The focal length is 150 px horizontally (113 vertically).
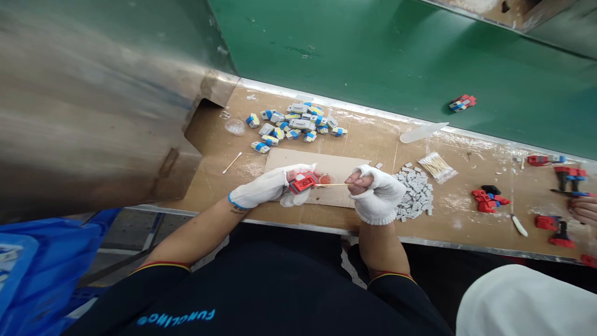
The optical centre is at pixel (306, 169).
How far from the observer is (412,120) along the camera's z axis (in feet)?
1.334

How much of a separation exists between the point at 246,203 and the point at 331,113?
33.7 cm

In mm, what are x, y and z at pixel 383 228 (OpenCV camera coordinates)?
(134, 137, 255)

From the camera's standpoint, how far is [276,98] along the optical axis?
35.8 cm

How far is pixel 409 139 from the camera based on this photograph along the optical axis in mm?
370

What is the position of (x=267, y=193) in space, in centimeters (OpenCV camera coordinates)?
(-6.0, 5.1, 22.6)

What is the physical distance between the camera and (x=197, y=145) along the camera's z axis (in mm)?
317

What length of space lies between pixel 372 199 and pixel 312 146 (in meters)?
0.214

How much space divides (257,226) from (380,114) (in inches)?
18.91

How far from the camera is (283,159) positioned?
13.08 inches

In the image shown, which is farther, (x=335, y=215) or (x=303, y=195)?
(x=335, y=215)

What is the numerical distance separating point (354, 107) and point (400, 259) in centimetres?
46.2

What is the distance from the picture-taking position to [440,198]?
1.252ft

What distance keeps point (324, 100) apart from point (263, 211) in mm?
385

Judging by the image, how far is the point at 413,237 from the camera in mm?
358

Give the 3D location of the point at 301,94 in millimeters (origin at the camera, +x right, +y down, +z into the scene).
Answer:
(-14, -251, 372)

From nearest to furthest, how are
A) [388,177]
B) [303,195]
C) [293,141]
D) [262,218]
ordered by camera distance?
[388,177] < [303,195] < [262,218] < [293,141]

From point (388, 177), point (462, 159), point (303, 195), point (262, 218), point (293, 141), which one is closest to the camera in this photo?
point (388, 177)

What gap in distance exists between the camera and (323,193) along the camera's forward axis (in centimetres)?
33.2

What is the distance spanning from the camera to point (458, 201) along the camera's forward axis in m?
0.393

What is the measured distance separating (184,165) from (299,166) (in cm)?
21.5

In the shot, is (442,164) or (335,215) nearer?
(335,215)
